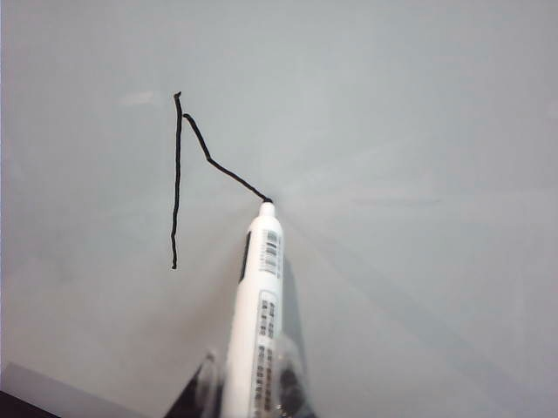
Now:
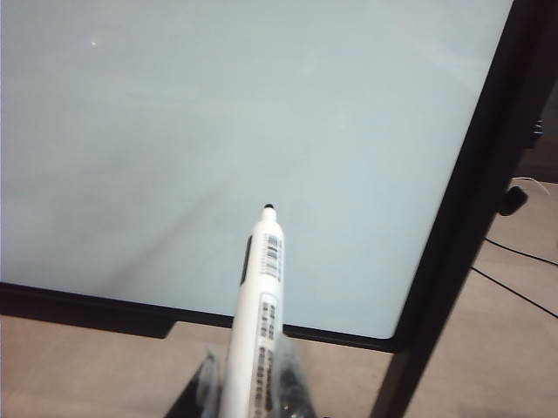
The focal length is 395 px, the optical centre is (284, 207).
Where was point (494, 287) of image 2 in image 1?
out of view
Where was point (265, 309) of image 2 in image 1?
moved
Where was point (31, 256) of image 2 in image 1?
out of view
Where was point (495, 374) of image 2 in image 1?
out of view
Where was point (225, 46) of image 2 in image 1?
out of view
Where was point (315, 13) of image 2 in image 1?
out of view
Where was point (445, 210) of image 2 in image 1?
out of view
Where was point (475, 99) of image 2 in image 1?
out of view
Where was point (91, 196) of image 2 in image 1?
out of view
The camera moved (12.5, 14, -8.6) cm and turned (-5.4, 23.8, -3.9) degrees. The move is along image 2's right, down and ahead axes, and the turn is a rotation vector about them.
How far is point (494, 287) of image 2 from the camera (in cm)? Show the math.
Match in image 1: out of view, so can't triangulate
Estimated depth ≈ 155.0 cm
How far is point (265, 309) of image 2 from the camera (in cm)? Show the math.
Match in image 1: it moved, so can't triangulate
Estimated depth ≈ 10.9 cm
